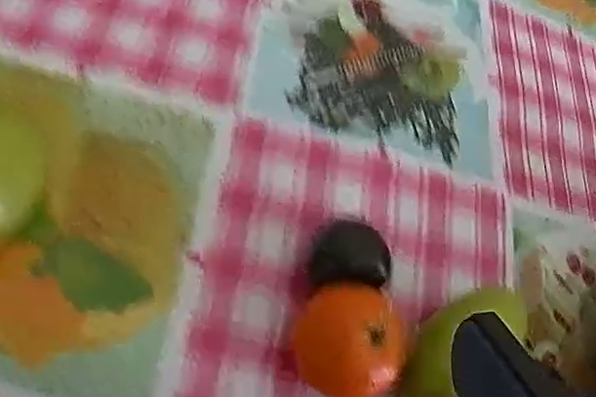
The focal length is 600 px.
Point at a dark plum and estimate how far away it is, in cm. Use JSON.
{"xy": [350, 254], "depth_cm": 18.6}
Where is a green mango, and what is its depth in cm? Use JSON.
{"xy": [432, 364], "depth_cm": 16.8}
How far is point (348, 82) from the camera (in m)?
0.25
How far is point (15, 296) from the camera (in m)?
0.18
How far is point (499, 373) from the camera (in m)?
0.09
